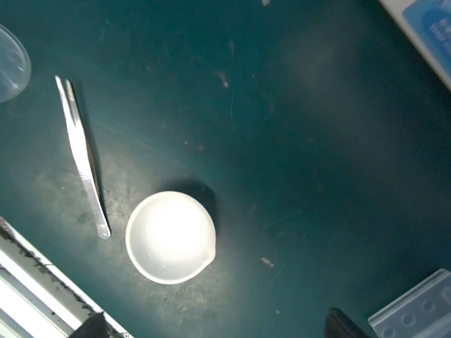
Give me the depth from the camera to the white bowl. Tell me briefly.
Maybe 182 mm.
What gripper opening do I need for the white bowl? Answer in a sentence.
That'd be about 66 mm.
